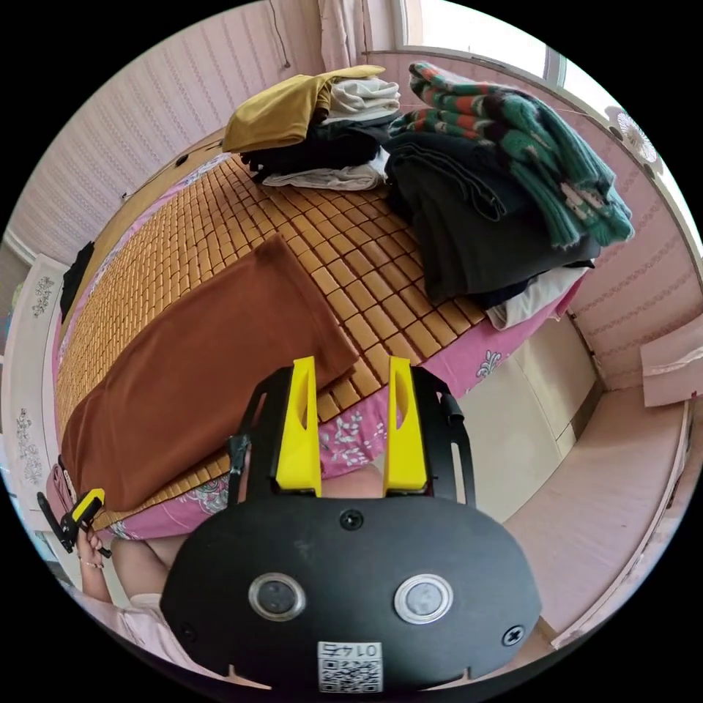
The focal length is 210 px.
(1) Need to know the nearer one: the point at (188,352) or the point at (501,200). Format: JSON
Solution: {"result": "point at (501,200)"}
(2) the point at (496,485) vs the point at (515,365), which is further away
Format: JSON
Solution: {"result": "point at (515,365)"}
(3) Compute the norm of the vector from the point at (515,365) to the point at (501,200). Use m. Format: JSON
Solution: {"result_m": 0.839}
